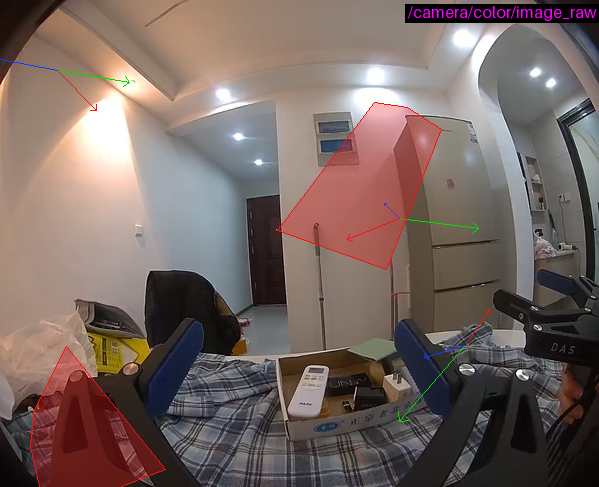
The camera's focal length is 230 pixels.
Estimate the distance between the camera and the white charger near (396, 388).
The white charger near (396, 388) sits about 0.24m away.

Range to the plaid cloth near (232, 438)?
About 0.21m from the camera.

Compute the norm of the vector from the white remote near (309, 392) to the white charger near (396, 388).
roughly 0.12m

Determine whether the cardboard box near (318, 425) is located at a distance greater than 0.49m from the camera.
Nope

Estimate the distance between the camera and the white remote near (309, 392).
About 0.27m.

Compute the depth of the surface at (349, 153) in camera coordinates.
Around 1.67m.

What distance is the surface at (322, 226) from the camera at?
That's 1.69m.

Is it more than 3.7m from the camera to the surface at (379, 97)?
Nope

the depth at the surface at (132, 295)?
Its depth is about 1.53m.

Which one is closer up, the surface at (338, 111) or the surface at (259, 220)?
The surface at (338, 111) is the nearer one.

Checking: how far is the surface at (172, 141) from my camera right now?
It's 2.10m away.

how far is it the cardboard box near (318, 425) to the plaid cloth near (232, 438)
Somewhere around 0.11m.

